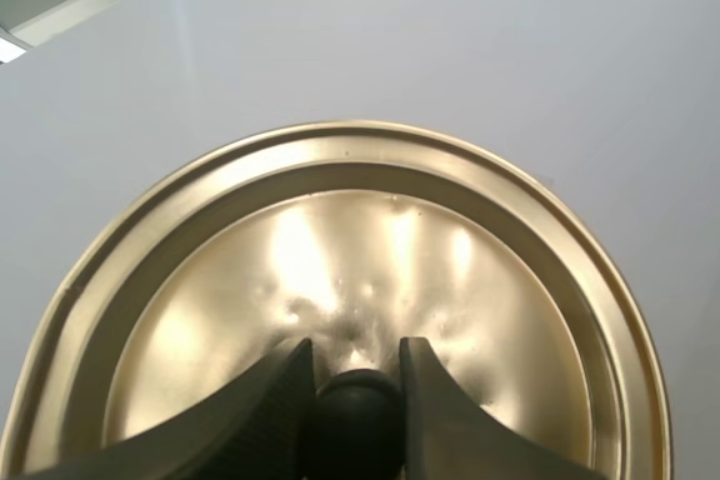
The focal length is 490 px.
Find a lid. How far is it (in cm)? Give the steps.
Position in the image: (348, 235)
Edges: (62, 286), (651, 342)
Apparent size = √((651 - 62)² + (342 - 286)²) = 592 px
Physical size ≈ 16.0 cm
Depth = focal length × physical size / apparent size = 490 × 16.0 / 592 = 13.2 cm
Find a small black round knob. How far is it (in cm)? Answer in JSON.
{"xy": [351, 445], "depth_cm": 11.3}
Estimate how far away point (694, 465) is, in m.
0.474
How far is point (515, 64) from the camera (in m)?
0.424
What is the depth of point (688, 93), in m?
0.428
